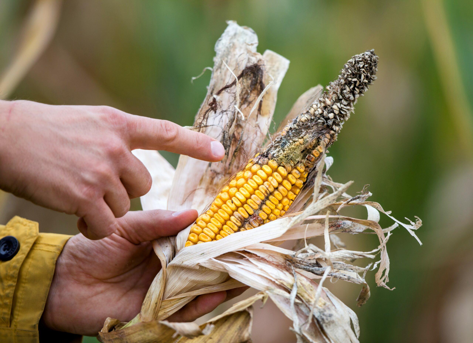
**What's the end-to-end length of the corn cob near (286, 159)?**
approximately 19.0cm

